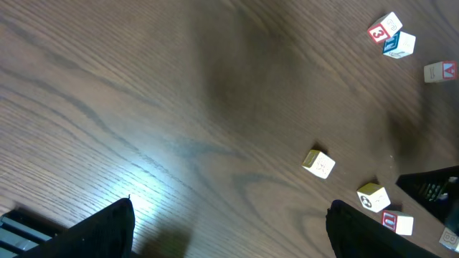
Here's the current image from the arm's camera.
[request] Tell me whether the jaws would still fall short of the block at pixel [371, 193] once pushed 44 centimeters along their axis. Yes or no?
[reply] No
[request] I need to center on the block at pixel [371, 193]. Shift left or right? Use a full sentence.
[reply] To line up with the block at pixel [371, 193], the gripper must shift right.
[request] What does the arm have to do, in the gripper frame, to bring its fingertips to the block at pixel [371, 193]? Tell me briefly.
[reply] You'd move 21.9 centimeters right, 17.6 centimeters down and 20.9 centimeters forward.
